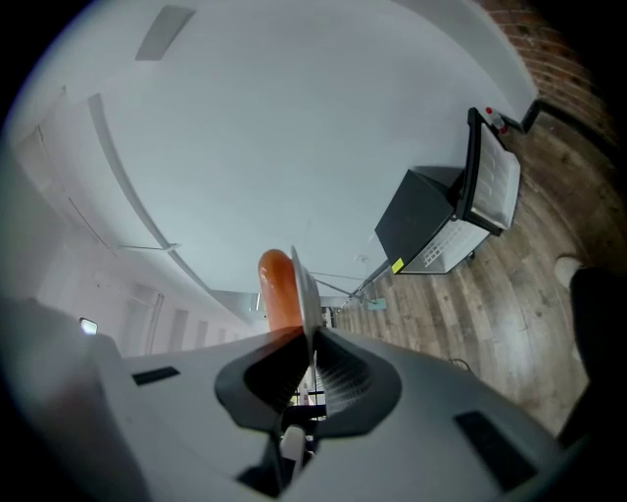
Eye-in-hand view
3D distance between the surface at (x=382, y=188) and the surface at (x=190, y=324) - 4.502 metres
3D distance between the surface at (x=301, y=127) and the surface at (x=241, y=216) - 0.589 metres
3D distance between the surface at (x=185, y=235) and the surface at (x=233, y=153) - 0.799 metres
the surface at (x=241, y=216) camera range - 0.833 metres
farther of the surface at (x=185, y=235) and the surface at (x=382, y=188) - the surface at (x=185, y=235)
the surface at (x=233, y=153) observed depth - 0.535 metres
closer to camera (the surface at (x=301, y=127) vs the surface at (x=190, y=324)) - the surface at (x=301, y=127)
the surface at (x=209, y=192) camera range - 0.675 metres
